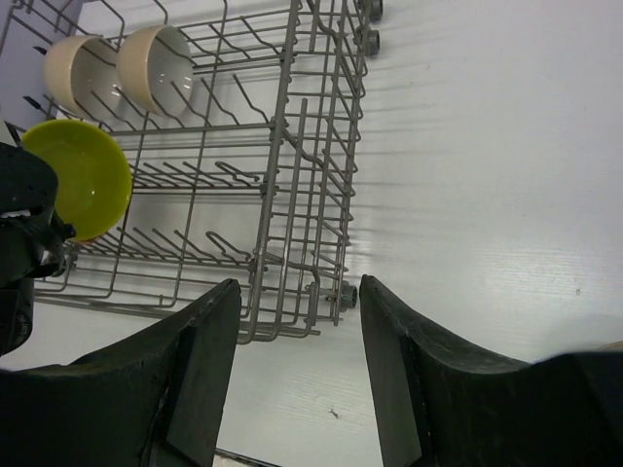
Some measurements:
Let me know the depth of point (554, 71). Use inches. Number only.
16.9
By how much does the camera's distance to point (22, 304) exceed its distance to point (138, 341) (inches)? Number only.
5.0
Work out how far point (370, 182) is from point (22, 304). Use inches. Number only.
14.4
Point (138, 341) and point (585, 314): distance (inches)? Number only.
16.9
